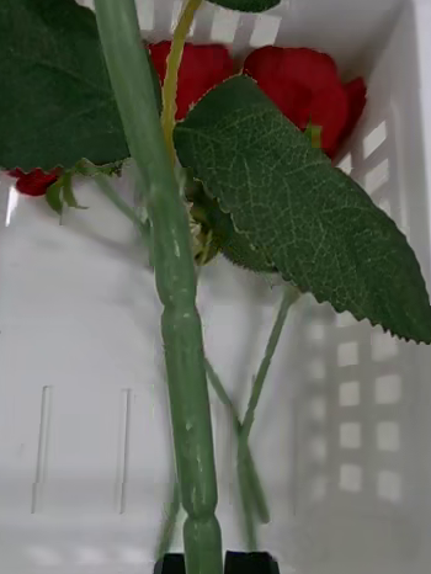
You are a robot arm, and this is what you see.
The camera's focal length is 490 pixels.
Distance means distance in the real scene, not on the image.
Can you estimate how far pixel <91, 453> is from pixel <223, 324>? A straight line from pixel <223, 324> to pixel <91, 453> would be 0.113 m long.
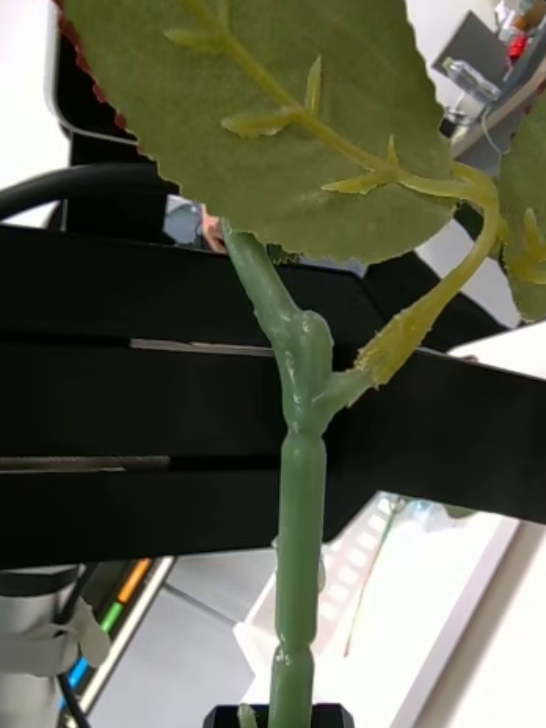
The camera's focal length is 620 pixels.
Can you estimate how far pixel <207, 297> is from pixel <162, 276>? A straight line from pixel <162, 276> to pixel <207, 297> would be 0.009 m long.
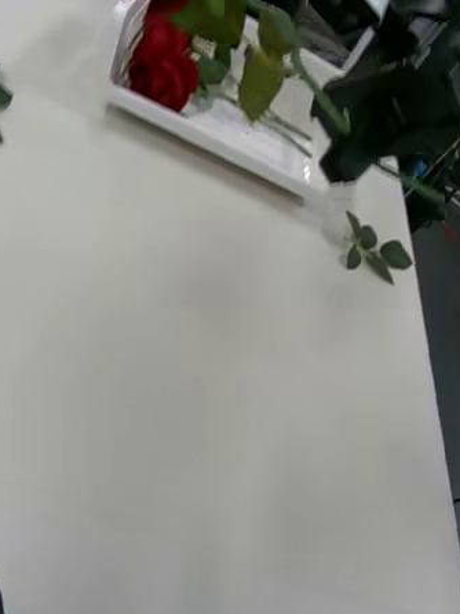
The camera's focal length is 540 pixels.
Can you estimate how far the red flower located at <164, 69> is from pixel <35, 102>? A straight line from pixel <35, 102> to the red flower located at <164, 69> would be 0.169 m long.
